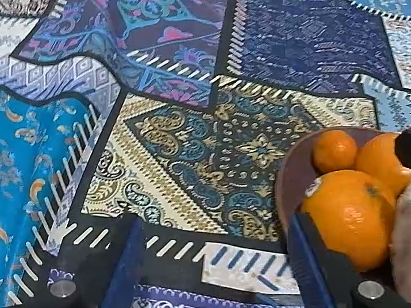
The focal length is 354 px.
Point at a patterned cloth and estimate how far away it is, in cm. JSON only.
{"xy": [161, 37], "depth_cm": 33.8}
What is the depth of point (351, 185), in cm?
18.5
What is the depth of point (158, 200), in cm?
21.5
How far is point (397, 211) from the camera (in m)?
0.17
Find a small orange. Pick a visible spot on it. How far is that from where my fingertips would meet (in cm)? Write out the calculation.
Where the fingertips would meet: pixel (218, 223), depth ≈ 13.1 cm
Small orange: pixel (334, 150), depth ≈ 24.2 cm
Ahead = object depth - fingertip depth = 24.2 - 13.1 = 11.1 cm
Right of the fingertips ≈ 8.3 cm
Down from the fingertips ≈ -2.1 cm
Distance = √(ahead² + right² + down²) = √(11.1² + 8.3² + (-2.1)²) = 14.0 cm
